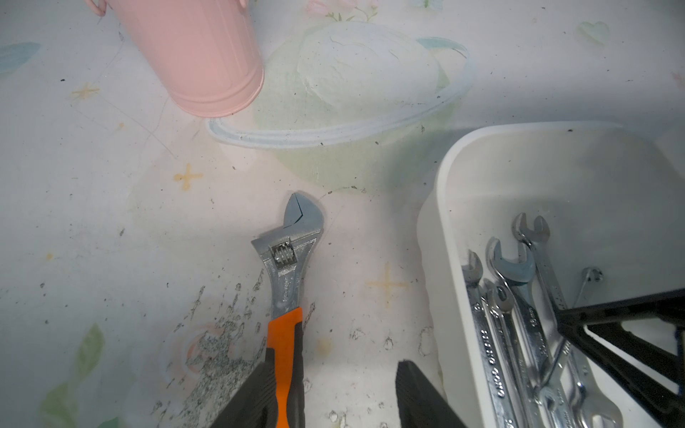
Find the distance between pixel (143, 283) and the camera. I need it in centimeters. 17.9 cm
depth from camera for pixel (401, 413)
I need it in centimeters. 8.7 cm
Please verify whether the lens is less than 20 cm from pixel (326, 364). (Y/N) Y
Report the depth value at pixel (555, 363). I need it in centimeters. 17.0 cm
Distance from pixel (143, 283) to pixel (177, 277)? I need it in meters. 0.025 m
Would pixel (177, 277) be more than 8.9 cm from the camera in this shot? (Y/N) Y
